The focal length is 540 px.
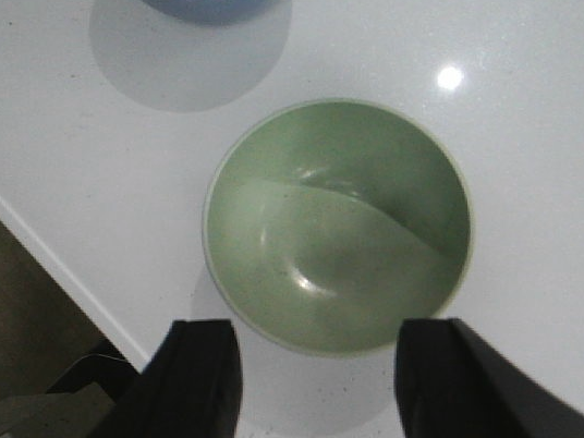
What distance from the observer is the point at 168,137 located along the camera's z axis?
34.8 centimetres

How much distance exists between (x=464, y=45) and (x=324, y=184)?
14.0cm

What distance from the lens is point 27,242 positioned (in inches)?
13.34

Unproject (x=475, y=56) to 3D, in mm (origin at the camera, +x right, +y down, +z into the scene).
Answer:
(120, -106, 349)

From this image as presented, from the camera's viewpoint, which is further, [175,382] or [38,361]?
[38,361]

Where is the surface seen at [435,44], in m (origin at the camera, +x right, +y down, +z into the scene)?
(0.095, -0.115, 0.353)

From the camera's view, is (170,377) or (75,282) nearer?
(170,377)

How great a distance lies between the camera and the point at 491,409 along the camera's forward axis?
8.2cm

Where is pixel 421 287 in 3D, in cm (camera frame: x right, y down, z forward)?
(6.6, 3.5, 27.4)

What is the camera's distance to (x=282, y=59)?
0.357 m

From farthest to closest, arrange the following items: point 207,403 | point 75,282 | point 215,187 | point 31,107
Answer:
point 31,107, point 75,282, point 215,187, point 207,403

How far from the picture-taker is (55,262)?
13.15 inches

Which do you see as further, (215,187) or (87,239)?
(87,239)

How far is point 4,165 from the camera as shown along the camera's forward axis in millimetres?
351

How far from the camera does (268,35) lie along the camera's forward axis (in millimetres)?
362

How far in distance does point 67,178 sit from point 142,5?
13.0 cm

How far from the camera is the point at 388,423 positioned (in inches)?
11.63

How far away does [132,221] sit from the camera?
1.100ft

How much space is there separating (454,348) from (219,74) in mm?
295

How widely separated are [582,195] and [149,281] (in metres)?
0.265

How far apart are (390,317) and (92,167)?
0.688 ft

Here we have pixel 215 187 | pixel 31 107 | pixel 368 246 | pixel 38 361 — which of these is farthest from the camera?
pixel 38 361

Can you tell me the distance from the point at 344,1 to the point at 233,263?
0.203 metres
